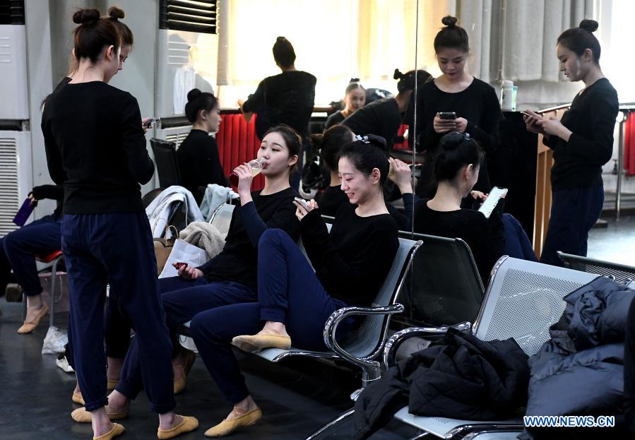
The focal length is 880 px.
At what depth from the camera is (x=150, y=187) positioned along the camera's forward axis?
21.5 feet

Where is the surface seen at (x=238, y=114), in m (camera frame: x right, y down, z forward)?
(-0.49, -0.65, 5.41)

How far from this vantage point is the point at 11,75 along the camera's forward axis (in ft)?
19.4

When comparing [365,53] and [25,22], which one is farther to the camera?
[25,22]

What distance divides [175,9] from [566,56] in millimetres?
3615

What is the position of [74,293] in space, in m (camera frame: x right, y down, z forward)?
(-0.92, 0.28, 3.31)

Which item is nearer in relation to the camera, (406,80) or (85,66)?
(85,66)

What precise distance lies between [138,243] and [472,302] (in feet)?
4.82

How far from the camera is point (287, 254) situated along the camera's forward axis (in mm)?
3496

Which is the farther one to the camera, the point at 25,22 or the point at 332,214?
the point at 25,22

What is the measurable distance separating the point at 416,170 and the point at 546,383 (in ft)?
6.23

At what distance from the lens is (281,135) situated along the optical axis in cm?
398

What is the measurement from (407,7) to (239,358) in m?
2.00

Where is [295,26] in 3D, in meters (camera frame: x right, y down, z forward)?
(-0.12, -1.09, 4.96)

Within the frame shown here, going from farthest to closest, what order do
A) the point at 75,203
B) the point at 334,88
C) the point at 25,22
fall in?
1. the point at 25,22
2. the point at 334,88
3. the point at 75,203

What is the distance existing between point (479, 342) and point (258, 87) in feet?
9.05

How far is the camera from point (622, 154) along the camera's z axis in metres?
3.59

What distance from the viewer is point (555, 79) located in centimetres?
366

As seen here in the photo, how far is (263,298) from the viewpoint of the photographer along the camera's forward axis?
345 centimetres

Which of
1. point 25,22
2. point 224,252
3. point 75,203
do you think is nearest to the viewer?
point 75,203

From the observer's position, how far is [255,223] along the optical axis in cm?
376

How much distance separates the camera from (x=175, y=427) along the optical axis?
348 centimetres

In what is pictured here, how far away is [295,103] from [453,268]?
165cm
